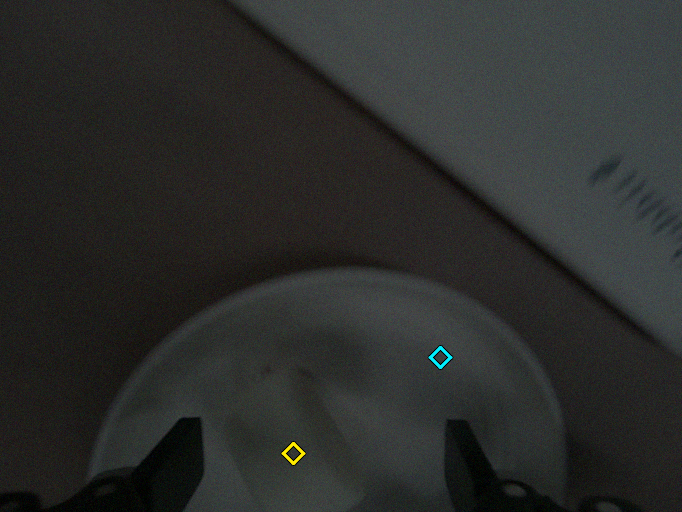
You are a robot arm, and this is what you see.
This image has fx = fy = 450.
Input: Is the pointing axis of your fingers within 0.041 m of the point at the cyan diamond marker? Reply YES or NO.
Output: NO
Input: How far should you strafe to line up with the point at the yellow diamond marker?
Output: Best guess: 0.011 m to the left.
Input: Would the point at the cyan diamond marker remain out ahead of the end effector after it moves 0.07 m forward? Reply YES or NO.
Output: NO
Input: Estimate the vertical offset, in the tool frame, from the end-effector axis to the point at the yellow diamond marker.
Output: Estimate: 0.002 m down.
